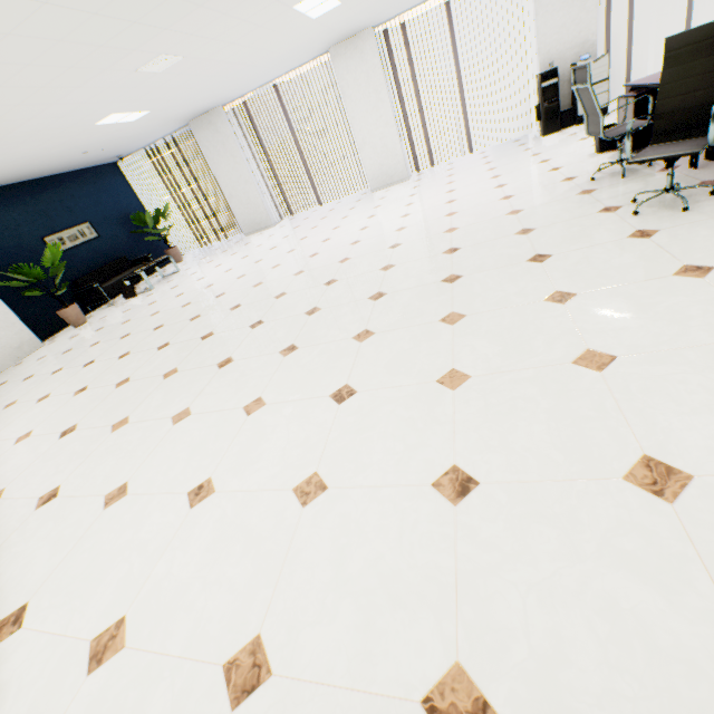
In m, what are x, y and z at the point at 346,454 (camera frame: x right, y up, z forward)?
(-0.06, -0.55, 2.00)

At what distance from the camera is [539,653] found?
107 cm

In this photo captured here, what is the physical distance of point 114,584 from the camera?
5.95ft

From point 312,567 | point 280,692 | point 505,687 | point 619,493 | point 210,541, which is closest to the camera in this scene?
point 505,687

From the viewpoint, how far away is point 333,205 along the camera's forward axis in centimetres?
966

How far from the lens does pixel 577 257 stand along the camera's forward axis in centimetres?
291

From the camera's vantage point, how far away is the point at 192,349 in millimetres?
4230

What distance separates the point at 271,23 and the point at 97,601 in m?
6.73

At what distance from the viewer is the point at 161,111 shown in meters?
7.04

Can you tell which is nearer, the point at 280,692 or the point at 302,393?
the point at 280,692

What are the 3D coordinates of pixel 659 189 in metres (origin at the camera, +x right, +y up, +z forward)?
(2.91, 1.61, 3.43)

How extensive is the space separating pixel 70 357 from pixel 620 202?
7868 mm

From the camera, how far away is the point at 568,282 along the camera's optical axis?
264cm

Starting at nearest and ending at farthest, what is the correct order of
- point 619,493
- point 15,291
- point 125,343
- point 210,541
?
point 619,493 → point 210,541 → point 125,343 → point 15,291

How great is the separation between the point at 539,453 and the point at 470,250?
273cm

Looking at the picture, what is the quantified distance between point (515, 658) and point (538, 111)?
9.24 metres

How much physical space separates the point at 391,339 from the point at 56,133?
688 centimetres

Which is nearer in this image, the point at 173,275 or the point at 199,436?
the point at 199,436

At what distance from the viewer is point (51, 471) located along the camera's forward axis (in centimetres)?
299

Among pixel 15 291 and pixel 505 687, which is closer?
pixel 505 687

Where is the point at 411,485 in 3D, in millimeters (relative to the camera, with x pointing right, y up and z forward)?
(256, -609, 1688)

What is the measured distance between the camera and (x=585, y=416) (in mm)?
1671

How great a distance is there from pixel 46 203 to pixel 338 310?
29.9 ft
